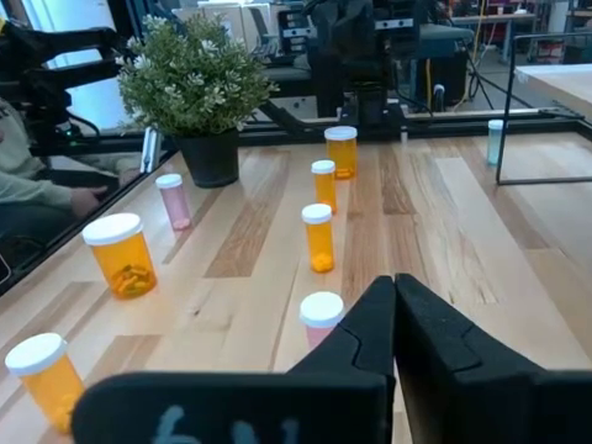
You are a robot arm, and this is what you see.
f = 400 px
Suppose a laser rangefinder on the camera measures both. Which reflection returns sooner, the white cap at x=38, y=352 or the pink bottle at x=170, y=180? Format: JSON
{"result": "the white cap"}
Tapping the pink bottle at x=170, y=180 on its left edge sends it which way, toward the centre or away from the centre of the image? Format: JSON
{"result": "toward the centre"}
